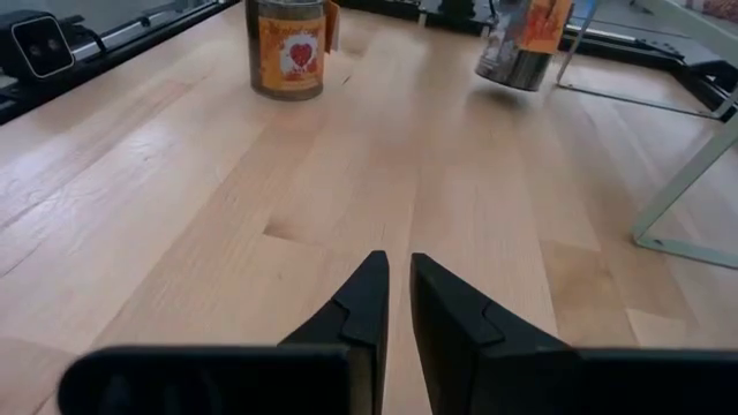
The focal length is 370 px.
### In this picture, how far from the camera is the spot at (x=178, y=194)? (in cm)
26 cm

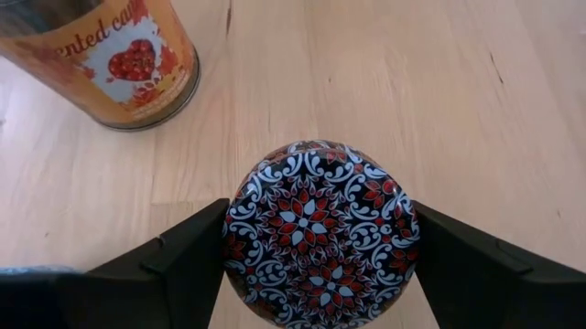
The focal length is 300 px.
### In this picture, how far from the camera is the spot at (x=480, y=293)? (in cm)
7 cm

